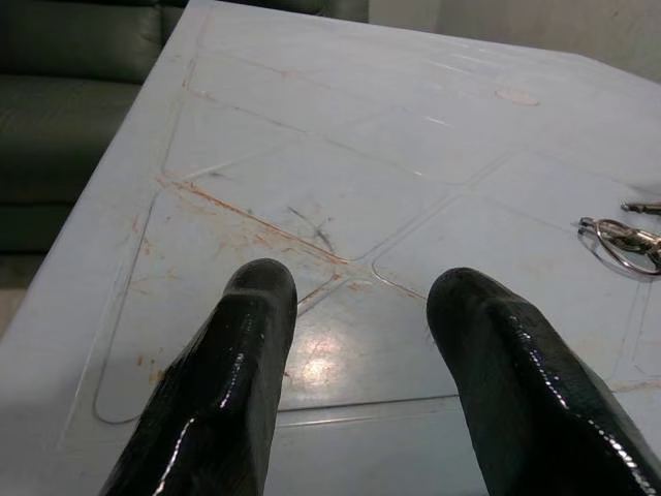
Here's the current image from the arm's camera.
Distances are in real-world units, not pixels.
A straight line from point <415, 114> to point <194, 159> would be 21.3 cm long.
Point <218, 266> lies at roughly 17.5 cm from the camera.
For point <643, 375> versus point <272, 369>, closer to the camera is point <272, 369>.
